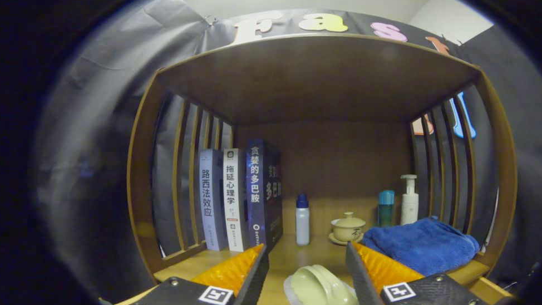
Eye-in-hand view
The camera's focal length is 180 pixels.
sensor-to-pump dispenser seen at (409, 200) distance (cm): 32.7
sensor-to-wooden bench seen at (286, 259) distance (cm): 28.7
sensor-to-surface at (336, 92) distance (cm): 34.4
